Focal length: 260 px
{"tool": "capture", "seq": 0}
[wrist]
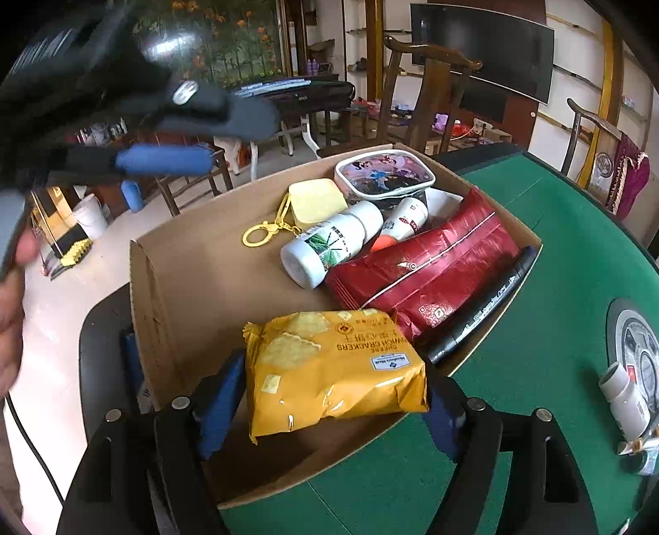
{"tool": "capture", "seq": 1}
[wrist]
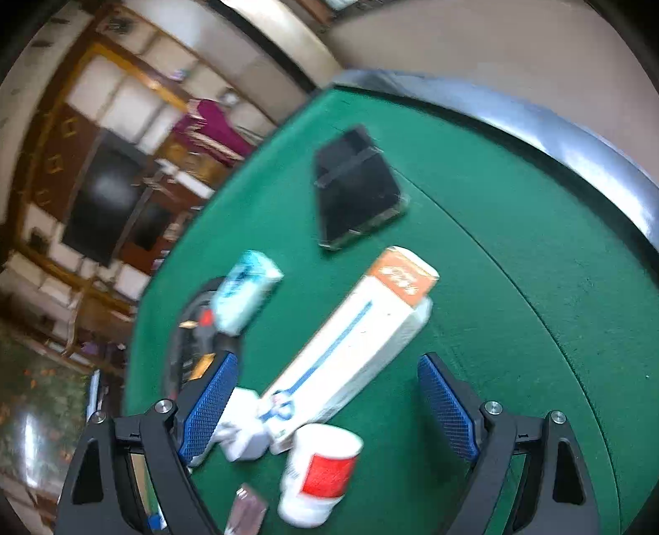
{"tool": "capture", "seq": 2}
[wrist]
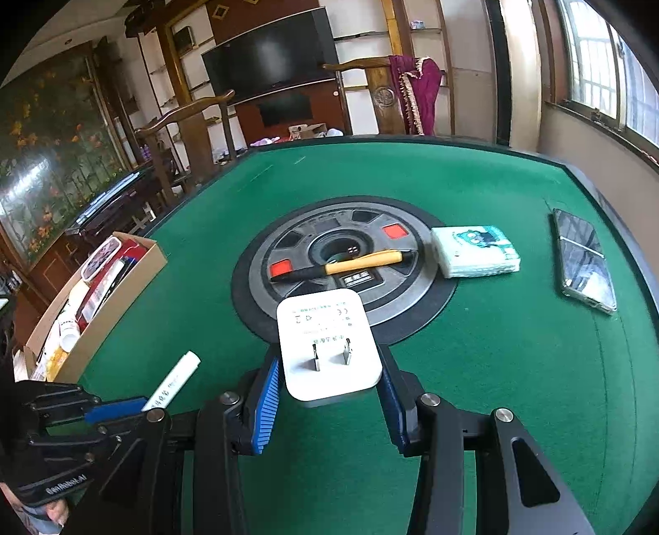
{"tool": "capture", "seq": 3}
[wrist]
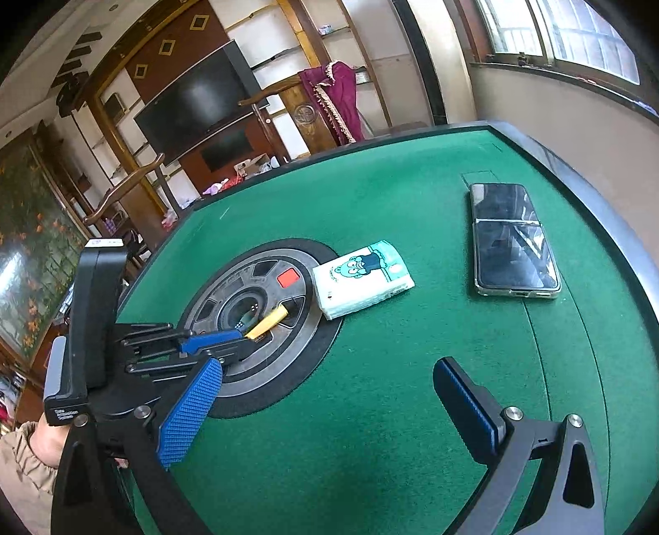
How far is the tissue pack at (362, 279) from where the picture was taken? 205 millimetres.
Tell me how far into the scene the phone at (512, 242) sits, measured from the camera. 187 millimetres.
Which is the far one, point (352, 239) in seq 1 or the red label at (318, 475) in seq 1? Point (352, 239) in seq 1.
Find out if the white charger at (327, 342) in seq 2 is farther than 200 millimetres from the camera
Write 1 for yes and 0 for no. 0
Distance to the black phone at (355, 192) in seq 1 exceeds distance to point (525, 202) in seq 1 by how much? 98 millimetres.
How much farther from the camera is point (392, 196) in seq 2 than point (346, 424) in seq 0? 207 millimetres.
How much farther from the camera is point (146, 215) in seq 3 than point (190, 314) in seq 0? 663 millimetres.
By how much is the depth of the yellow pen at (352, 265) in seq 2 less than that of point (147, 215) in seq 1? 1666 millimetres.
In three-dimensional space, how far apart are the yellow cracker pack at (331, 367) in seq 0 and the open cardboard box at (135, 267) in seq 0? 164 millimetres.
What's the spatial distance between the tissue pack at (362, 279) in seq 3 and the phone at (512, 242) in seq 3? 143 millimetres.
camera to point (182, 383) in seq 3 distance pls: 80 millimetres.
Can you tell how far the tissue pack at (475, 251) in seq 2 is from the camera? 195 millimetres.
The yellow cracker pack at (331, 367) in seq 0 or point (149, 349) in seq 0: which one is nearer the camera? The yellow cracker pack at (331, 367) in seq 0.
